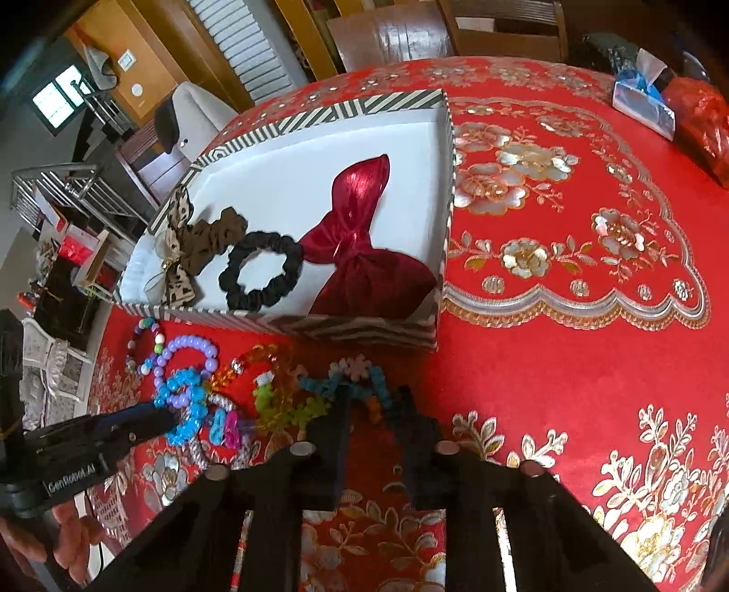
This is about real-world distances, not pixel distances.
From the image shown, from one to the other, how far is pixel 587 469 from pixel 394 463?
9.5 centimetres

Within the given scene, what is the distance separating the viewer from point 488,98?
8.71 inches

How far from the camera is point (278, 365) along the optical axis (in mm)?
151

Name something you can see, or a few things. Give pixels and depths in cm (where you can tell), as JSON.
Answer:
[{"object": "red floral tablecloth", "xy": [569, 364], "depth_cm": 11.0}, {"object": "black scrunchie", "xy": [262, 276], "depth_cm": 18.5}, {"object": "tissue pack", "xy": [642, 102]}, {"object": "striped box", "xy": [364, 330], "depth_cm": 11.8}, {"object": "red bow", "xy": [360, 236], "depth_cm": 14.3}]

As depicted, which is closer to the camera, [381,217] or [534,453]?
[534,453]

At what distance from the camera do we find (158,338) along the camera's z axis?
0.194 metres

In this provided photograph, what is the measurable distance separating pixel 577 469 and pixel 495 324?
0.278 feet

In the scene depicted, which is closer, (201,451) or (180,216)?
(201,451)

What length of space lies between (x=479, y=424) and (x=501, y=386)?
2.0cm

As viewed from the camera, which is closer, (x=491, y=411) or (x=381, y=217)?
(x=491, y=411)

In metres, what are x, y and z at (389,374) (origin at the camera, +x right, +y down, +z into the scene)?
(0.011, 0.025, 0.135)

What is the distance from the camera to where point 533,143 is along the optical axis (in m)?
0.174

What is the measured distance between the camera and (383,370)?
137 mm

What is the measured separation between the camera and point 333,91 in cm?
33.5

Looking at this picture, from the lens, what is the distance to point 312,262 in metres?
0.174

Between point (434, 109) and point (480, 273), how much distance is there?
0.177 m

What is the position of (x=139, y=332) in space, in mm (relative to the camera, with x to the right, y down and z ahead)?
(-232, 9, 216)

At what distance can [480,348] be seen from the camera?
0.127 metres
